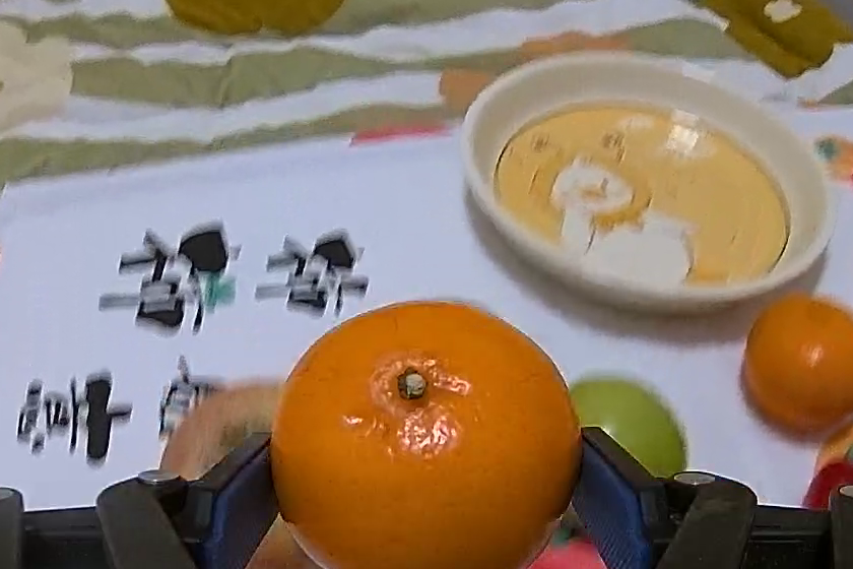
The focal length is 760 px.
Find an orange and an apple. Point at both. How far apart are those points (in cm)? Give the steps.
Orange: at (424, 442), depth ≈ 12.2 cm
Apple: at (628, 411), depth ≈ 25.5 cm
Gap in the image plane ≈ 7.3 cm
Depth gap = 25.5 − 12.2 = 13.3 cm
Distance = √(gap in the image plane² + depth gap²) = √(7.3² + 13.3²) = 15.2 cm
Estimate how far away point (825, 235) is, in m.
0.34
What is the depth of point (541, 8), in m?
0.88
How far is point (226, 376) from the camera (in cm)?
32.3
